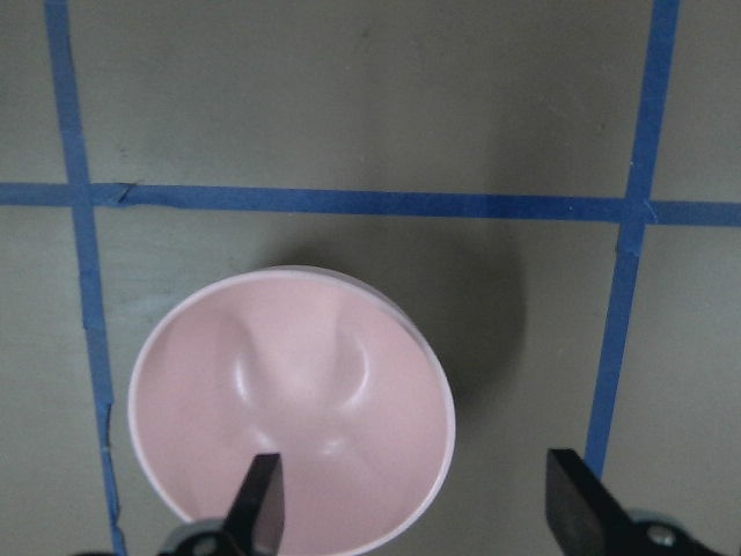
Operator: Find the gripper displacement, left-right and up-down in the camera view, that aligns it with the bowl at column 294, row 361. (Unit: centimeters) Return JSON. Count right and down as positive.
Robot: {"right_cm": -4.8, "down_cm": -1.1}
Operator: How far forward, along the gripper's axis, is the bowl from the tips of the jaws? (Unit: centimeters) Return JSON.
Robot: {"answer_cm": 8.6}
